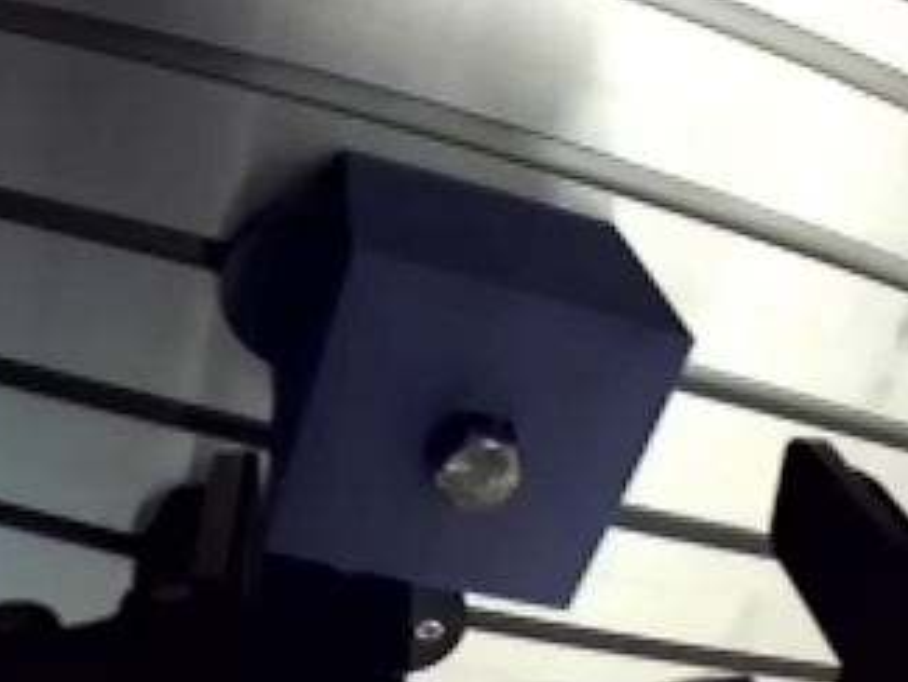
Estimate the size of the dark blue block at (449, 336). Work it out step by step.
Physical span ≈ 9.5 cm
Endpoints: (385, 575), (489, 192)
Span in the image = √((489 - 385)² + (575 - 192)²) = 397 px
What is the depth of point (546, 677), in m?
0.351
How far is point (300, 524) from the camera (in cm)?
23.4
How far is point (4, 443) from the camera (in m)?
0.307
